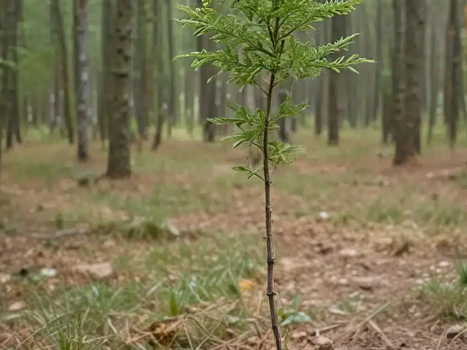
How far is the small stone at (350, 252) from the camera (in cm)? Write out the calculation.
Edges: (339, 252), (361, 253)
Actual size ≈ 24.4 cm
Size in pixels = √((361 − 339)² + (253 − 252)²) = 22 px
Focal length ≈ 530 px
Distance = focal length × actual size / size in pixels = 530 × 24.4 / 22 = 587.8 cm
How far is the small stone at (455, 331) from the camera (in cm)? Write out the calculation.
Edges: (445, 334), (466, 325)
Actual size ≈ 15.2 cm
Size in pixels = √((466 − 445)² + (334 − 325)²) = 23 px
Distance = focal length × actual size / size in pixels = 530 × 15.2 / 23 = 350.3 cm
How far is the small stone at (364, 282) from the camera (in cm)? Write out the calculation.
Edges: (351, 281), (380, 281)
Actual size ≈ 26.6 cm
Size in pixels = 380 − 351 = 29 px
Distance = focal length × actual size / size in pixels = 530 × 26.6 / 29 = 486.1 cm
